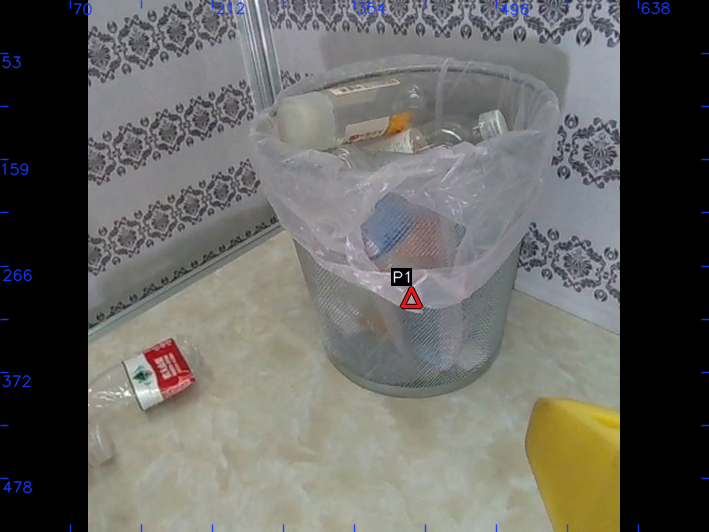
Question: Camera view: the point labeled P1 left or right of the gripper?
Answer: Going by the photo, right.

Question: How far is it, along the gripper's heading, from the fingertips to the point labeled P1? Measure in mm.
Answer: 271 mm ahead.

